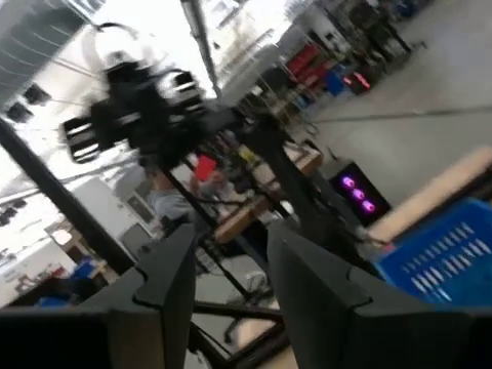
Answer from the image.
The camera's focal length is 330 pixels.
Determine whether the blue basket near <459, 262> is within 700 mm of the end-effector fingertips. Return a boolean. true
